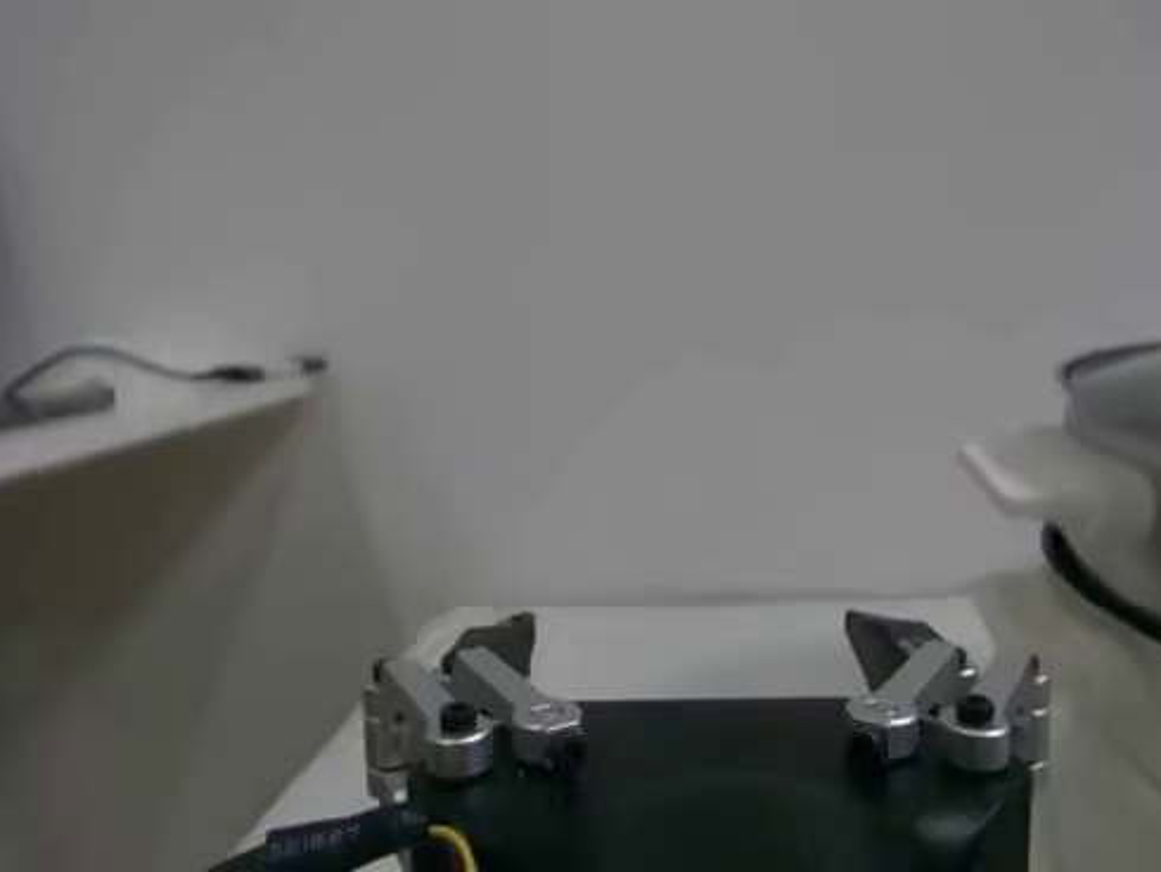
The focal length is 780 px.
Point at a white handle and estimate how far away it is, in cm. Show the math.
Pixel: (1048, 479)
Edge pixels: (962, 446), (1152, 512)
Size in the image = √((1152 − 962)² + (512 − 446)²) = 201 px
Real size ≈ 7.3 cm
Distance = focal length × real size / size in the image = 780 × 7.3 / 201 = 28.3 cm
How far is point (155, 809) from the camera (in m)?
0.751
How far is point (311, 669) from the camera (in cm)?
70.6
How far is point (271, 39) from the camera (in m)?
0.605
